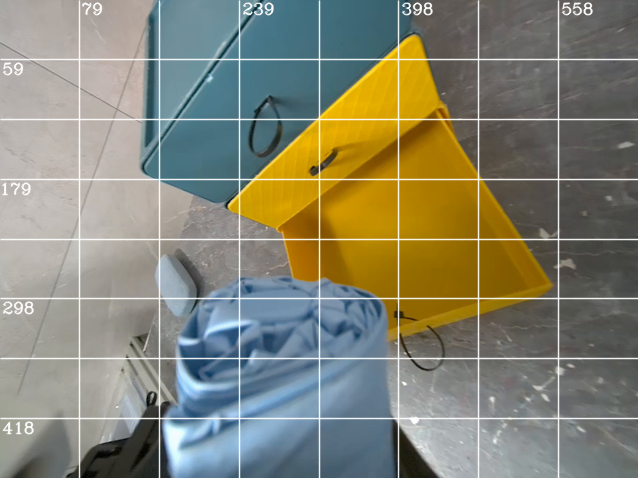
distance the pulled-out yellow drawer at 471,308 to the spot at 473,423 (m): 0.09
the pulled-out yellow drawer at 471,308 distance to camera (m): 0.22
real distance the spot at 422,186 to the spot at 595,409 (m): 0.20
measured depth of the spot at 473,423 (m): 0.23
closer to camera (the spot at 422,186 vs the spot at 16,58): spot at 422,186
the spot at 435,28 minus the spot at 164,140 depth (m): 0.17
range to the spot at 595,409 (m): 0.20
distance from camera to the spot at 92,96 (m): 0.46
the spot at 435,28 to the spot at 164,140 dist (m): 0.34
